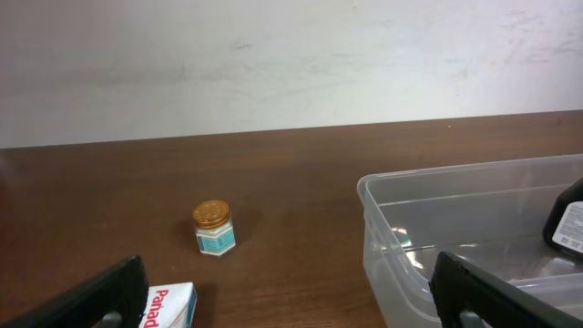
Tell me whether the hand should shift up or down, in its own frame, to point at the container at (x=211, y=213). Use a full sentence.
In the gripper's frame, the vertical direction toward the container at (x=211, y=213) is down.
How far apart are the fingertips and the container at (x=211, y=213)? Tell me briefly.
Distance from the fingertips to the container at (x=211, y=213): 23.2 cm.
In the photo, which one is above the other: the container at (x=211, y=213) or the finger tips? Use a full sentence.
In the photo, the container at (x=211, y=213) is above the finger tips.
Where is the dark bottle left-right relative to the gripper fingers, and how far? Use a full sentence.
Seen from the wrist camera, the dark bottle is offset from the fingertips by 27.5 cm right.
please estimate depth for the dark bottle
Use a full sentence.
Seen from the camera, the dark bottle lies at a depth of 29.6 cm.
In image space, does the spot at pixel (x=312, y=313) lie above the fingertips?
No.
